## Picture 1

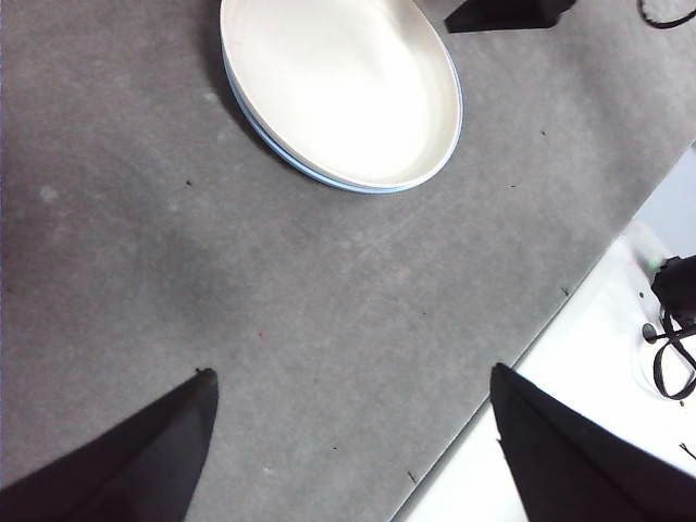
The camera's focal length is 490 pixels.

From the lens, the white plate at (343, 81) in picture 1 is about 40.0 cm away.
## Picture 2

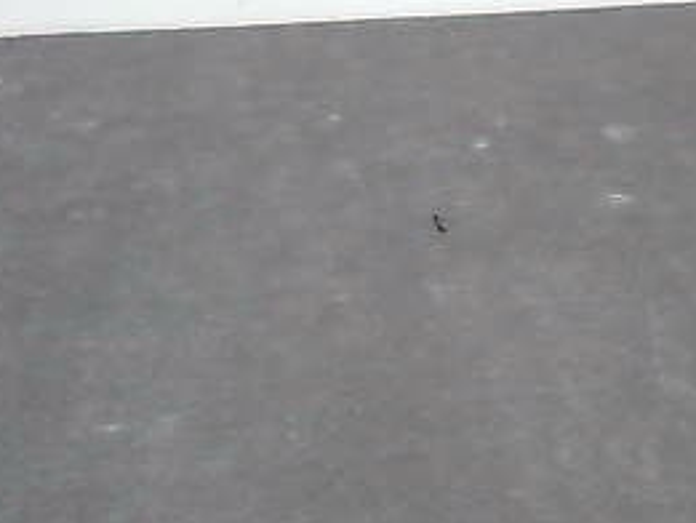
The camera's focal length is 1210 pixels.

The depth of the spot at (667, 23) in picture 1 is 64.6 cm.
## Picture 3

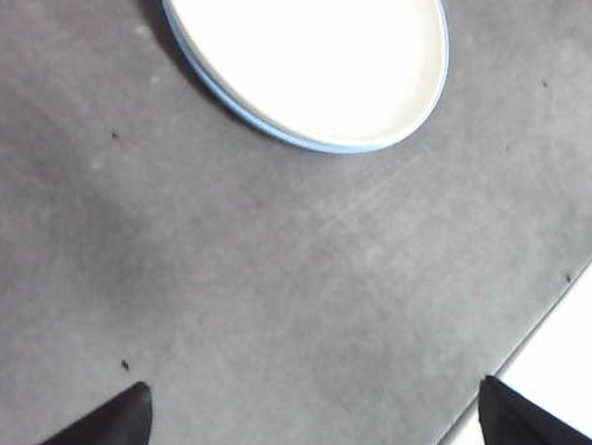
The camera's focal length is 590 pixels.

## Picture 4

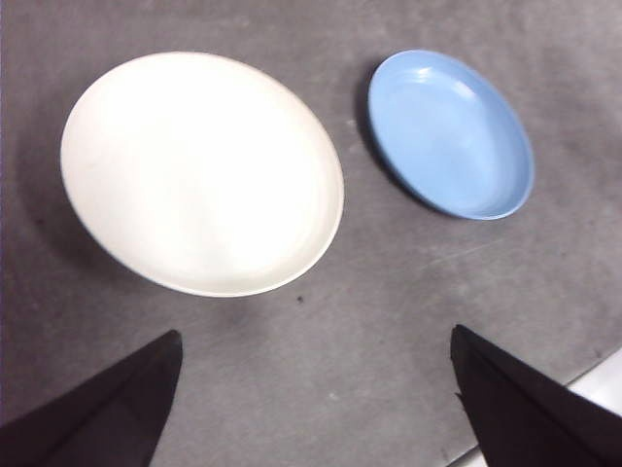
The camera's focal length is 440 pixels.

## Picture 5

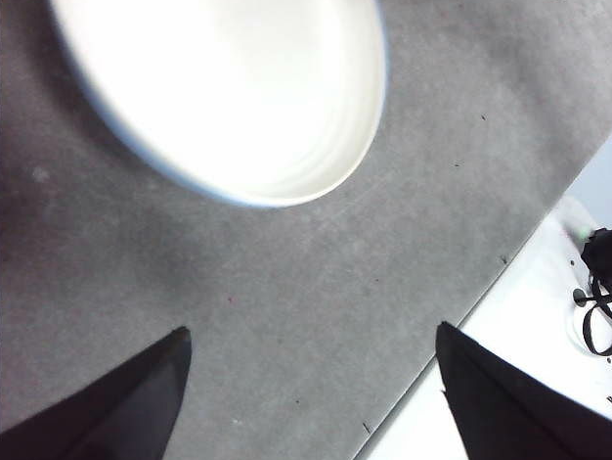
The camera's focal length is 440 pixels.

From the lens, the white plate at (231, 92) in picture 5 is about 30.7 cm away.
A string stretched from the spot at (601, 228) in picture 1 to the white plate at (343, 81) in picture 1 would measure 28.7 cm.
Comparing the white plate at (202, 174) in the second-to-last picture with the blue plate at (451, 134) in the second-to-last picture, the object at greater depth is the blue plate.
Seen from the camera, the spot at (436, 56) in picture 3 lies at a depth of 41.6 cm.
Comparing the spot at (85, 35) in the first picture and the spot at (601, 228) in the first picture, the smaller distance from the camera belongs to the spot at (85, 35) in the first picture.
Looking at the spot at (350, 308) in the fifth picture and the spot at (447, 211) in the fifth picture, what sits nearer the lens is the spot at (350, 308) in the fifth picture.
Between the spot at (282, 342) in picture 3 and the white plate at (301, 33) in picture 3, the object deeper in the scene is the white plate at (301, 33) in picture 3.
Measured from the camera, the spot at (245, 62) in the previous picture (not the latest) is 40.5 cm away.
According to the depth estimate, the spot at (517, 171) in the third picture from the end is 44.3 cm from the camera.
